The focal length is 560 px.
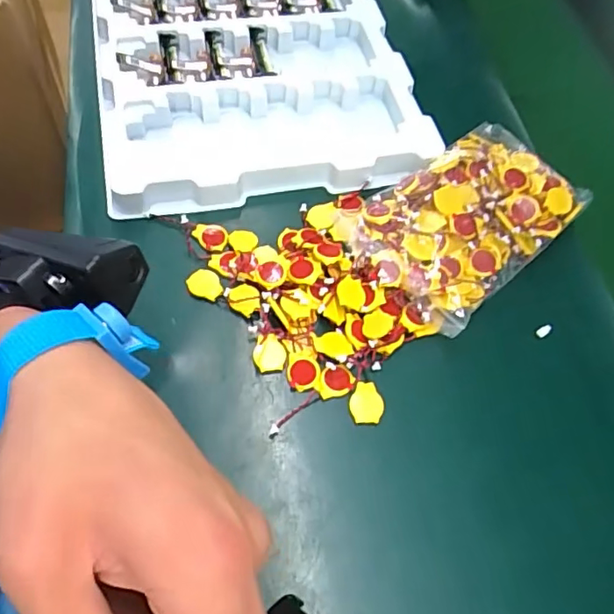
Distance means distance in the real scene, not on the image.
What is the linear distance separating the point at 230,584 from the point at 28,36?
0.448 m

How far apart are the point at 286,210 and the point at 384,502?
0.208 metres

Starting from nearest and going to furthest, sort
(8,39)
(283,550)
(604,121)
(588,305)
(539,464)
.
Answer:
(283,550) < (539,464) < (588,305) < (8,39) < (604,121)

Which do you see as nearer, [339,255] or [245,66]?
[339,255]

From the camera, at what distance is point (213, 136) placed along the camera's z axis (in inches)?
17.62

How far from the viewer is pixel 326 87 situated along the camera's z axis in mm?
440

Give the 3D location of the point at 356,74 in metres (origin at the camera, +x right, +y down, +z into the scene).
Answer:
(0.040, -0.187, 0.446)

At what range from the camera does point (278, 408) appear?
1.077 feet

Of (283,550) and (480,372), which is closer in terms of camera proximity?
(283,550)

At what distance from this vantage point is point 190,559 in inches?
5.52

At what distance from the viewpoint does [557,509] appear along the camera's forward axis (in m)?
0.324

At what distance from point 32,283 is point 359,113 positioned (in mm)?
319

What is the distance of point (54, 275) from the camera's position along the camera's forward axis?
0.230 m

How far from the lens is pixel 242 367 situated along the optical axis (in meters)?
0.339

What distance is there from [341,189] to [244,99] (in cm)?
10.9

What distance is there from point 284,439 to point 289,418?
13 mm

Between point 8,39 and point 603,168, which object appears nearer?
point 8,39

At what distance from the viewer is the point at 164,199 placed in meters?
0.391

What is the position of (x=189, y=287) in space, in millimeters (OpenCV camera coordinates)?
(-76, -13, 364)

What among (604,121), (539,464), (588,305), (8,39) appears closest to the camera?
(539,464)

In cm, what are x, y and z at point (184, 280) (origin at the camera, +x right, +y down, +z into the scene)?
(-8.0, -1.8, 36.6)

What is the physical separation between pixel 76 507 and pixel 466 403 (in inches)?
10.01

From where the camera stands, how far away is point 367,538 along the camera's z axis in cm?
30.4
